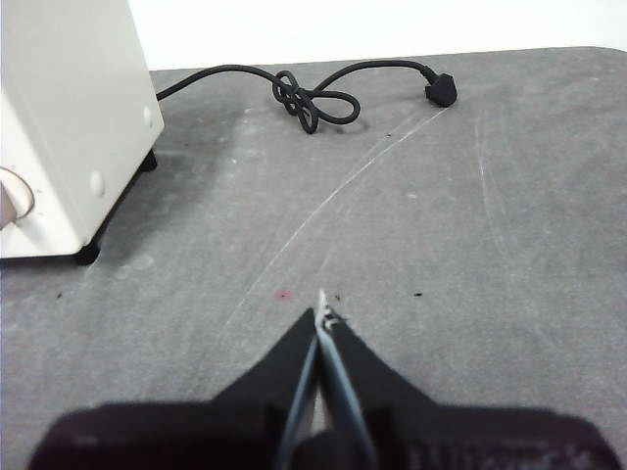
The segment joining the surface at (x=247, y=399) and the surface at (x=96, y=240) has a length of 293 mm.
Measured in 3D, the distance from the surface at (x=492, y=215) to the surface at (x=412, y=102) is 226 mm.
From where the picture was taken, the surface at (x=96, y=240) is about 328 mm away.
